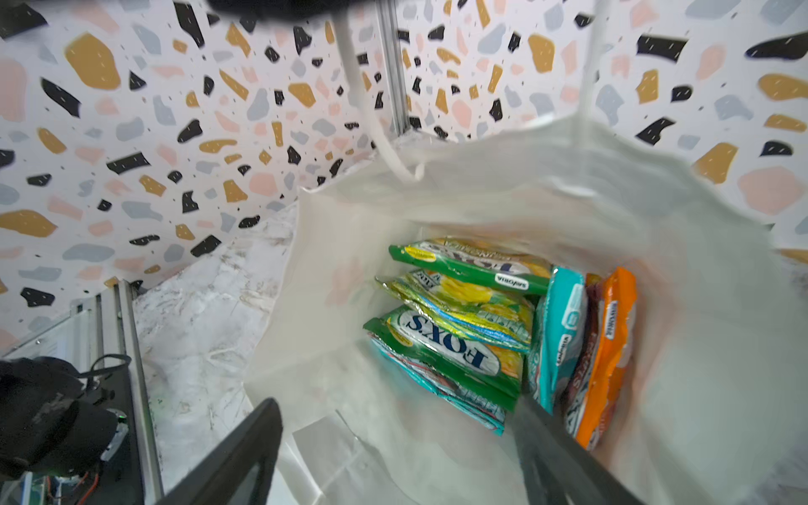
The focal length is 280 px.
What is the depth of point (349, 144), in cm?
75.7
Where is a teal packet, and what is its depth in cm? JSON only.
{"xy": [556, 344], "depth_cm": 19.9}
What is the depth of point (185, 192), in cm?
56.1
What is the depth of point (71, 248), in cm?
48.4
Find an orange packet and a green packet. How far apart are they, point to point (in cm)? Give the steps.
Orange packet: pixel (593, 390), depth: about 18.1 cm
Green packet: pixel (467, 260), depth: about 23.8 cm
Gap across the image: about 10.2 cm
Depth gap = 23.8 - 18.1 = 5.7 cm
Straight-line distance = sqrt(gap across the image^2 + depth gap^2) = sqrt(10.2^2 + 5.7^2) = 11.7 cm
